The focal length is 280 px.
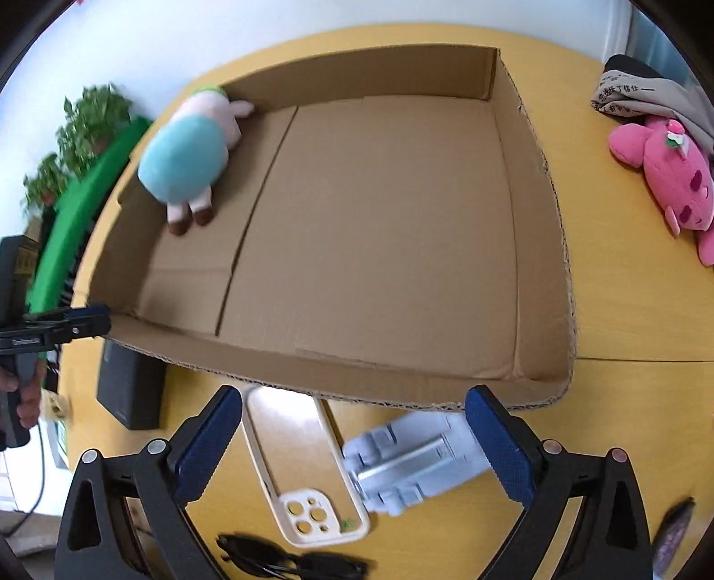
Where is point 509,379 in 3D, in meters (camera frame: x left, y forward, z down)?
(-0.106, 0.164, 0.061)

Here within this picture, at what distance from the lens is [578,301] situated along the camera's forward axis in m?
0.169

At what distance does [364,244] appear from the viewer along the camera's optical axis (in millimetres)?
224

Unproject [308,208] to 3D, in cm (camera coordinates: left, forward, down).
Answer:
(4.5, 24.9, -7.6)

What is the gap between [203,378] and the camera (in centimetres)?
23.8

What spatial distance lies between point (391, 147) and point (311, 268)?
0.482 ft

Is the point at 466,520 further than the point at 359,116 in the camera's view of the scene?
No

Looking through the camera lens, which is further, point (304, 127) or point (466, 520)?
point (304, 127)

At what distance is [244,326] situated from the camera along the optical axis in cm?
22.8

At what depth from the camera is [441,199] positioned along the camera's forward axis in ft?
0.728

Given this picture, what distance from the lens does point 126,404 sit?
0.212m

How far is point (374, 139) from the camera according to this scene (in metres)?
0.260

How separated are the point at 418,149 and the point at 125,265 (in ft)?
1.172

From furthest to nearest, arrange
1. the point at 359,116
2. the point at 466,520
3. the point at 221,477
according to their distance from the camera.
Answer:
1. the point at 359,116
2. the point at 221,477
3. the point at 466,520

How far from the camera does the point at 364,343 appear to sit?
200 millimetres

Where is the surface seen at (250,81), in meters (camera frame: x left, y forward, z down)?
(0.136, 0.263, -0.274)

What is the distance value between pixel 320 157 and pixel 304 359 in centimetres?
20.4

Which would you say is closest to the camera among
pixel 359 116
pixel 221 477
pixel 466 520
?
pixel 466 520

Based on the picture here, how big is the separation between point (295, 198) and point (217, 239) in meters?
0.095

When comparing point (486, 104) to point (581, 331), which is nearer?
point (581, 331)

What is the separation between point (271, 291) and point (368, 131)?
0.197 meters

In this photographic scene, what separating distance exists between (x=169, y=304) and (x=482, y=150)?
14.51 inches

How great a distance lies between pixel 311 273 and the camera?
0.746 ft
